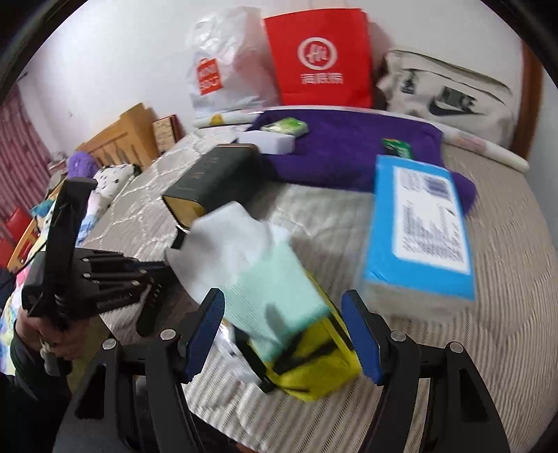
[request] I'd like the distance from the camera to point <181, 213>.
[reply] Approximately 9.6 inches.
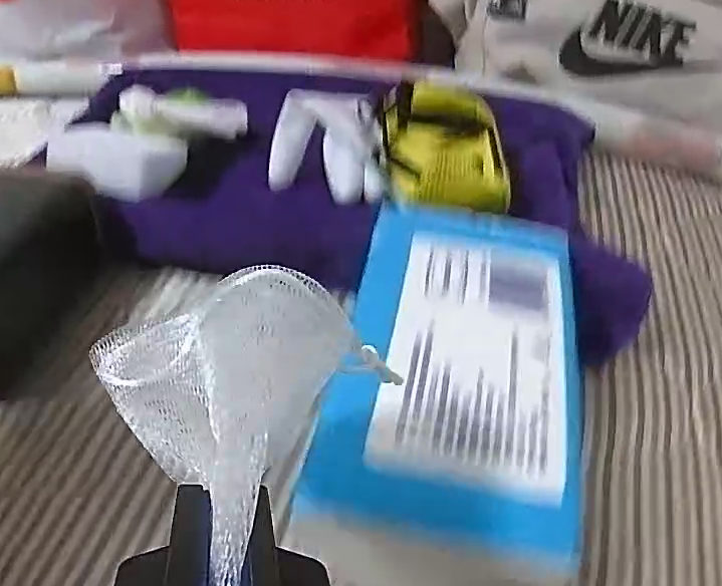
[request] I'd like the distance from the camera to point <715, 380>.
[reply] Approximately 11.6 inches.
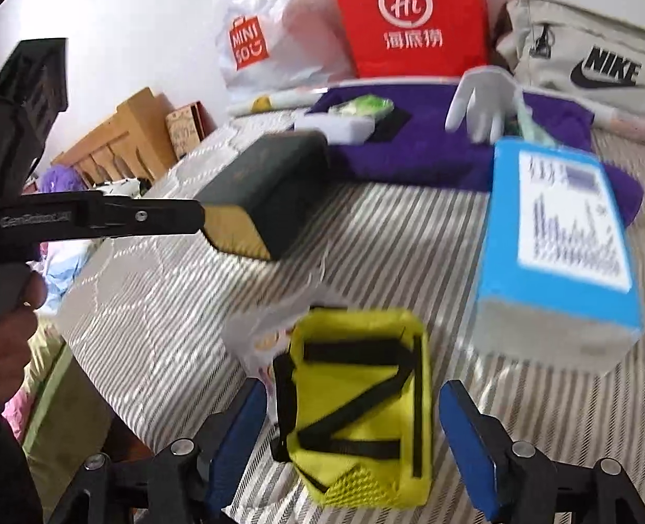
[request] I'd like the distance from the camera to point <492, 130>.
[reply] Approximately 10.9 inches.
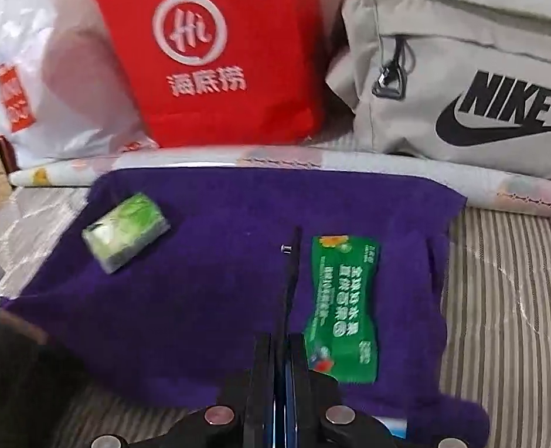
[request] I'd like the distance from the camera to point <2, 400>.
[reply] Approximately 6.8 inches.
